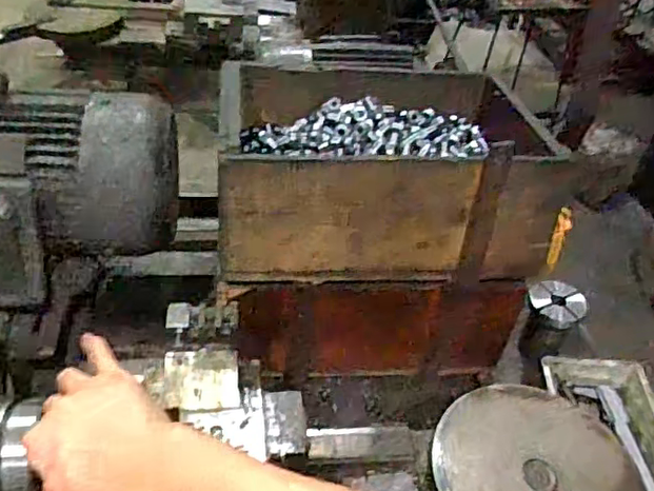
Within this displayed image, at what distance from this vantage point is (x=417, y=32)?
1.276m

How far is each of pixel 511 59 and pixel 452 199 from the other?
2049 mm

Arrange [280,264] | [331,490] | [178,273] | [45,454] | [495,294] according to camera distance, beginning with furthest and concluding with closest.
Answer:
[178,273] > [495,294] > [280,264] > [45,454] > [331,490]

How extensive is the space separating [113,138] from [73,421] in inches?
15.57

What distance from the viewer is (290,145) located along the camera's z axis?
0.693 metres

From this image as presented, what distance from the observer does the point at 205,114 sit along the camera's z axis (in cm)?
122.5

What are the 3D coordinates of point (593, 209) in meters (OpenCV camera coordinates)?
(1.094, -0.150, 2.563)

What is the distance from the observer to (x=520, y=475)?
22.00 inches

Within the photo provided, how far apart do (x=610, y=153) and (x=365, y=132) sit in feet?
6.804

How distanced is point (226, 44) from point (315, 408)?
2.446ft

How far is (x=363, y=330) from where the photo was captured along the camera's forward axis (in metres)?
0.768

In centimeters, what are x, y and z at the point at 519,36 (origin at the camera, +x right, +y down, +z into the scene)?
(76.6, -83.1, 244.9)

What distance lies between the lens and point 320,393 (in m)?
0.782

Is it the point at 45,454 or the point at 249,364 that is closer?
the point at 45,454

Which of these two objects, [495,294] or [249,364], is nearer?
[249,364]

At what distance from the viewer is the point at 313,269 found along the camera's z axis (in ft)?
2.158

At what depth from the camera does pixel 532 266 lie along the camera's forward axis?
731mm

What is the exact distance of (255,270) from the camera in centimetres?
64.5

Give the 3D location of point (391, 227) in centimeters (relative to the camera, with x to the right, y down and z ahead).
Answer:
(6.7, -1.9, 64.9)

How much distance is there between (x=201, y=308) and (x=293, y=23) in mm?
942

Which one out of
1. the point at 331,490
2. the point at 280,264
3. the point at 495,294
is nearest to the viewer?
the point at 331,490

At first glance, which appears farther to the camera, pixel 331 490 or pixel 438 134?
pixel 438 134

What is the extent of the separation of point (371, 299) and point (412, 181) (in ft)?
0.622
